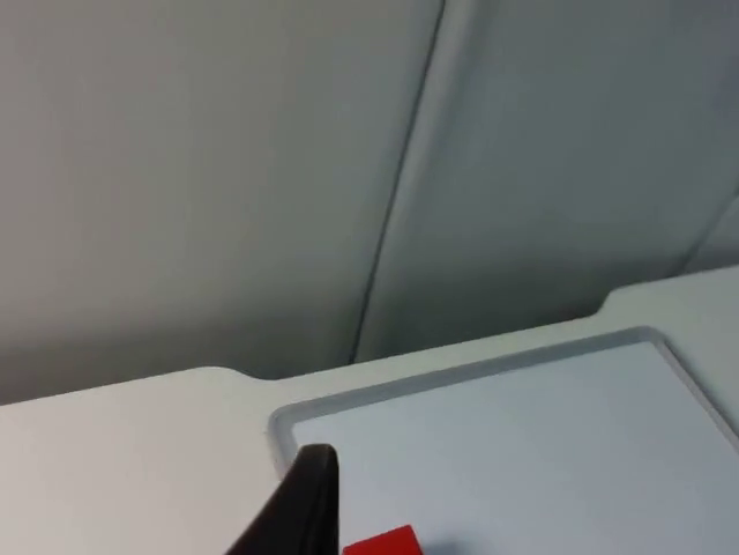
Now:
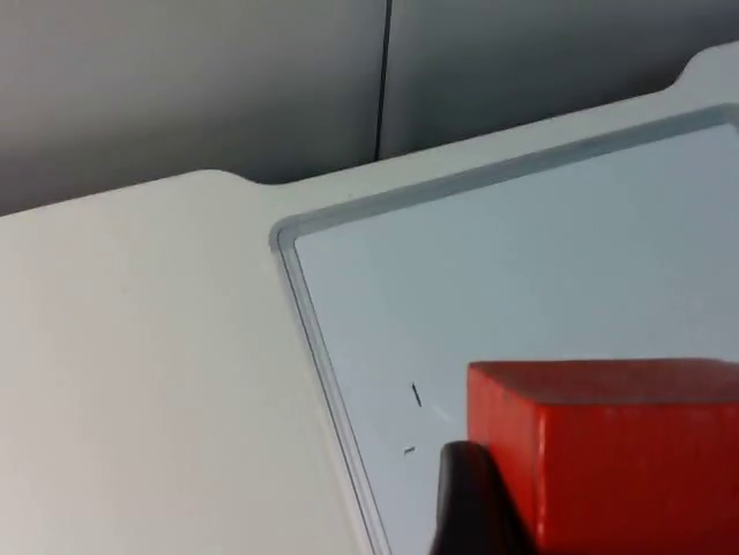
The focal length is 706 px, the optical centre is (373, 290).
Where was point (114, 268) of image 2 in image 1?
[117, 452]
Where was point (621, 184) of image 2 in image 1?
[567, 385]
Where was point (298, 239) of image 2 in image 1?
[296, 424]
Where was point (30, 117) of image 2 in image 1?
[58, 312]
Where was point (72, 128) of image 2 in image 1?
[90, 326]
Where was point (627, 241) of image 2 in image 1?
[580, 431]
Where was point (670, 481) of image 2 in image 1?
out of view
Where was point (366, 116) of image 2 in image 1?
[344, 331]
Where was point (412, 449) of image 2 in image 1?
out of view
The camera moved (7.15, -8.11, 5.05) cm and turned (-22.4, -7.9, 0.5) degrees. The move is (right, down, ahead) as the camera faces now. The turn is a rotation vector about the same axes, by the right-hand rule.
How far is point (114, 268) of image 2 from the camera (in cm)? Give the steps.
Match in image 1: (117, 452)
Lens distortion: small
Without the rotation = (117, 452) rotated by (22.4, 7.9, -0.5) degrees = (226, 173)
Disparity in x = 226 - 114 = 112 px
Pixels from centre = 226 - 373 = -147 px
Depth = (focal length * move right - pixels from centre * move ahead) / disparity = (706 * 7.15 - (-147) * 5.05) / 112 = (5047.9 - (-742.35)) / 112 = 5790.25 / 112 = 51.7 cm
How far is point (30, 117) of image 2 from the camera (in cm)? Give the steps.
Match in image 1: (58, 312)
Lens distortion: small
Without the rotation = (58, 312) rotated by (22.4, 7.9, -0.5) degrees = (152, 33)
Disparity in x = 152 - 30 = 122 px
Pixels from centre = 152 - 373 = -221 px
Depth = (focal length * move right - pixels from centre * move ahead) / disparity = (706 * 7.15 - (-221) * 5.05) / 122 = (5047.9 - (-1116.05)) / 122 = 6163.95 / 122 = 50.5 cm
